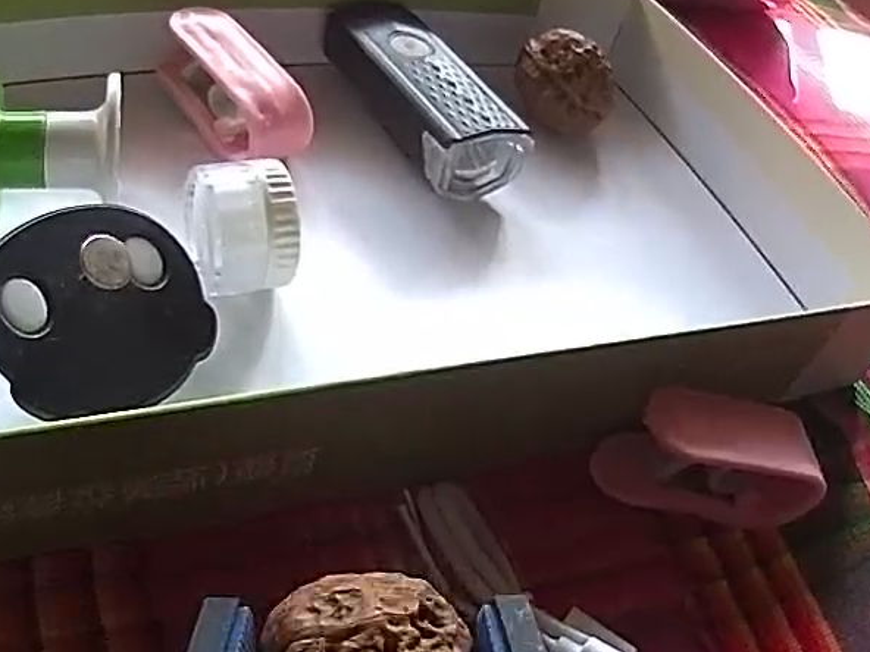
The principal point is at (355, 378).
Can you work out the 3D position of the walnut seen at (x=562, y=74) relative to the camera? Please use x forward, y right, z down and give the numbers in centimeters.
(24.5, 5.8, -9.2)
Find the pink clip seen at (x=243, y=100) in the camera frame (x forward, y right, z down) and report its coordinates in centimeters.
(20.3, -2.8, -6.8)
